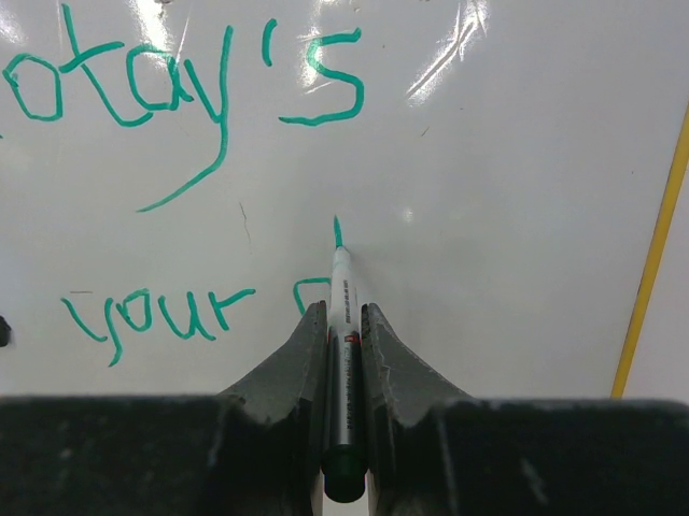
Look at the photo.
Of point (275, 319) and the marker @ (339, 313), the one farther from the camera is point (275, 319).
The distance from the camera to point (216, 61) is 185 millimetres.
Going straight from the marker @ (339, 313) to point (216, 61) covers 116 millimetres.
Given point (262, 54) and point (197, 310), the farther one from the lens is point (197, 310).
